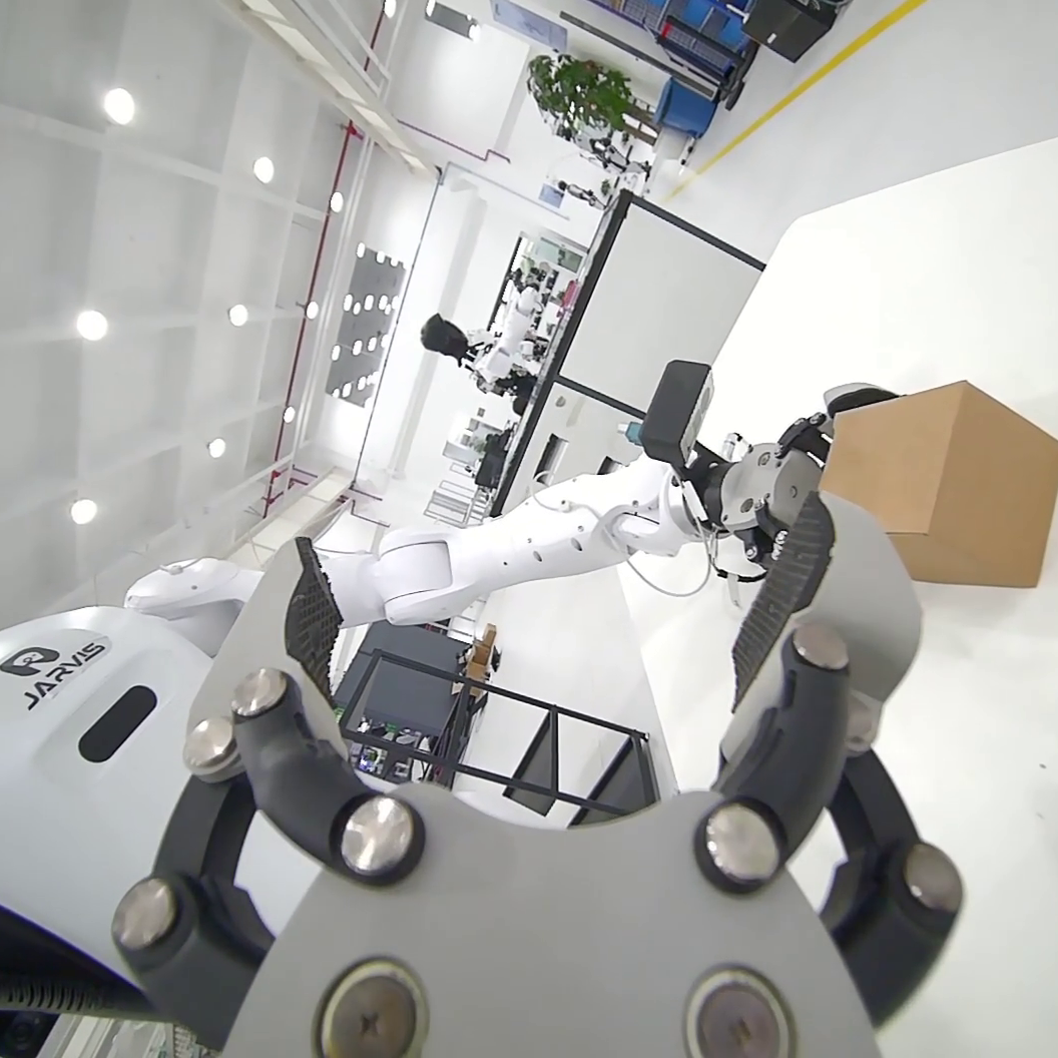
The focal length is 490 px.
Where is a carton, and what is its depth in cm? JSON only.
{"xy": [961, 482], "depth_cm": 21.4}
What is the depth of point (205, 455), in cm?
523.9
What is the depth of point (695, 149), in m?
4.348
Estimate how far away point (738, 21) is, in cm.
316.0
